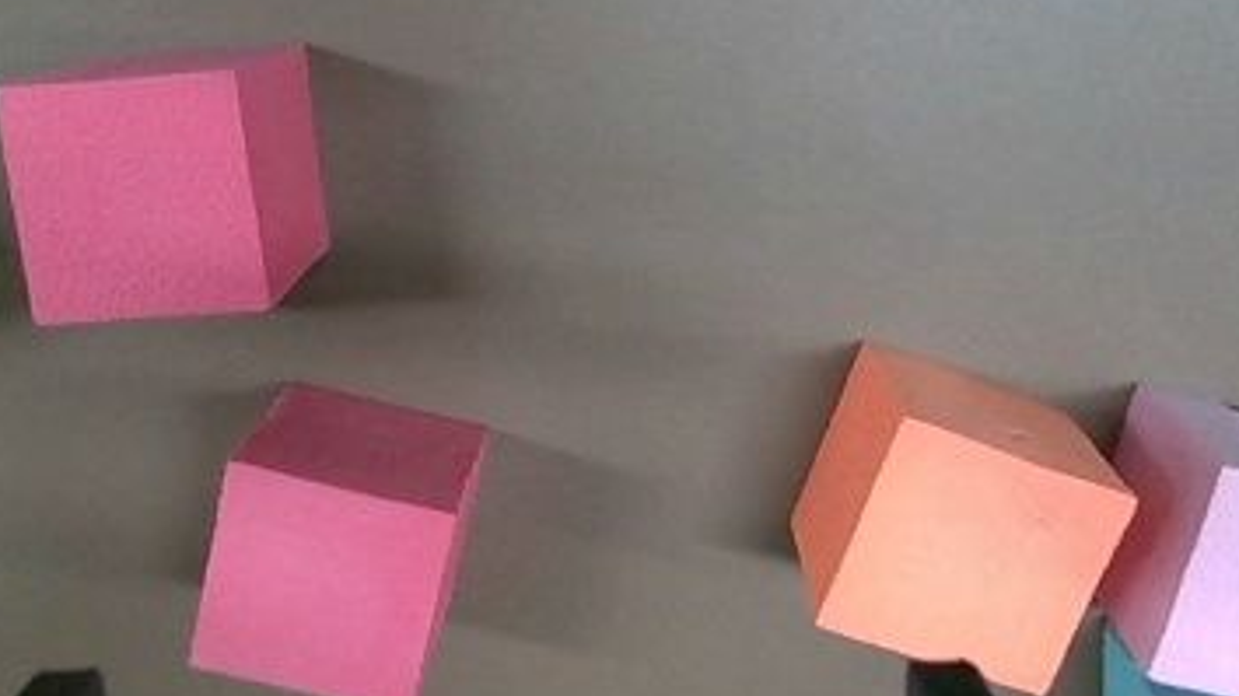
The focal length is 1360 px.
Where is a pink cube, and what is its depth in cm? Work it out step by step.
Pixel: (166, 197)
Endpoints: (15, 207), (320, 168)
Size in the image = sqrt((320 - 15)^2 + (207 - 168)^2) = 307 px
Real size ≈ 7.8 cm
Distance from the camera = focal length * real size / size in the image = 1360 * 7.8 / 307 = 34.6 cm
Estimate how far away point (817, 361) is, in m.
0.384
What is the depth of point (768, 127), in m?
0.371
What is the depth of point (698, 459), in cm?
39.2
